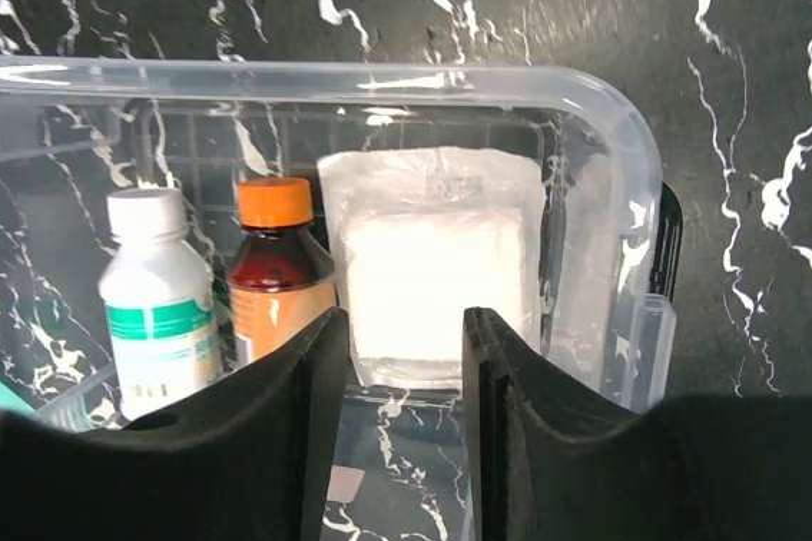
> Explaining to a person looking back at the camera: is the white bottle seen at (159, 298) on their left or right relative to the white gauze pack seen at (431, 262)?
right
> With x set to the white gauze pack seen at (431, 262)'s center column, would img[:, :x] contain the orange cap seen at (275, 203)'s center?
yes
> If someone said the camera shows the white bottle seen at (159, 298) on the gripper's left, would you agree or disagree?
agree
